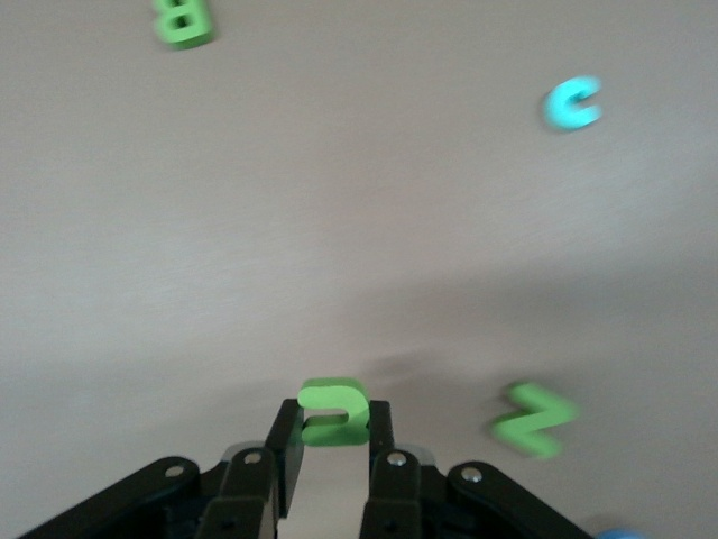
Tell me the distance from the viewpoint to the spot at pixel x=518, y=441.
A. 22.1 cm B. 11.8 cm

A. 22.1 cm

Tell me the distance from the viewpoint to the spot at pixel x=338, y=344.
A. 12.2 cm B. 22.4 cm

B. 22.4 cm

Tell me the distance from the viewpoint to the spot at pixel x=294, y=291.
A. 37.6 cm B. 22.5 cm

B. 22.5 cm

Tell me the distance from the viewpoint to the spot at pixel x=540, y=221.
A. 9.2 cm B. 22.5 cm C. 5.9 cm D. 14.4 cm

B. 22.5 cm

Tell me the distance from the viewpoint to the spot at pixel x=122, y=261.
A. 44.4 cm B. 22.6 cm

B. 22.6 cm

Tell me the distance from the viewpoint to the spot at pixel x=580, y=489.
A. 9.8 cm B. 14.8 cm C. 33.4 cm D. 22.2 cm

D. 22.2 cm

